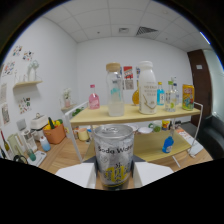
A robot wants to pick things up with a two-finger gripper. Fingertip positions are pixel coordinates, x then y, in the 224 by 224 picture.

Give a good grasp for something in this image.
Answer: [[164, 137], [176, 136]]

